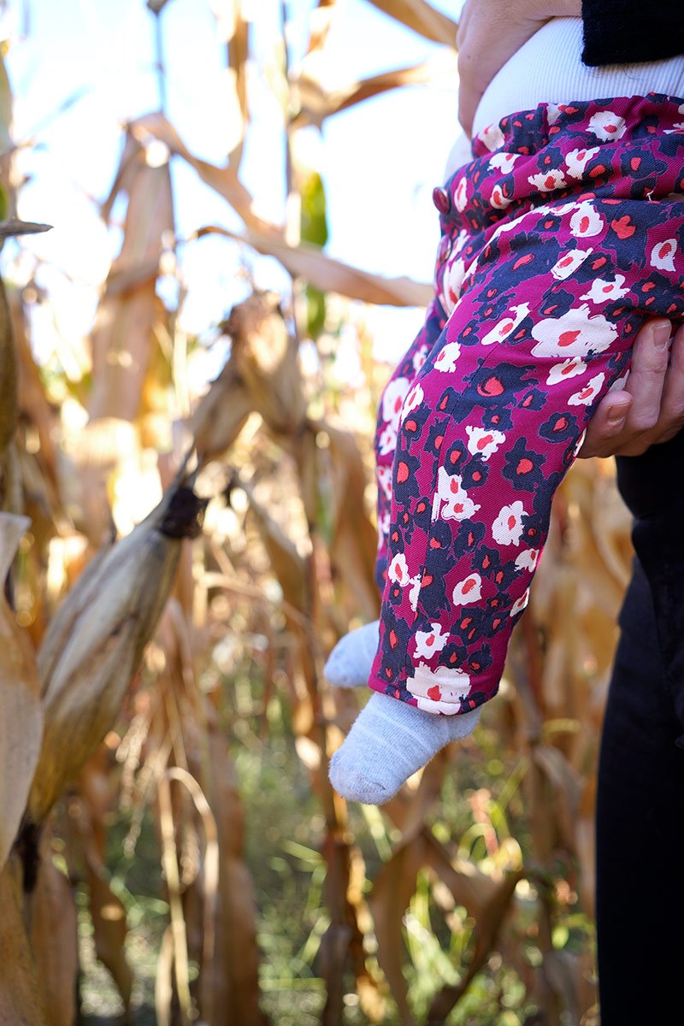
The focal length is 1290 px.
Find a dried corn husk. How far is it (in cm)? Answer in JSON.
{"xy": [103, 641], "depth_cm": 78.0}
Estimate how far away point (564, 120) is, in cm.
65.0
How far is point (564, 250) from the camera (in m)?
0.63
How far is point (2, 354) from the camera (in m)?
0.73
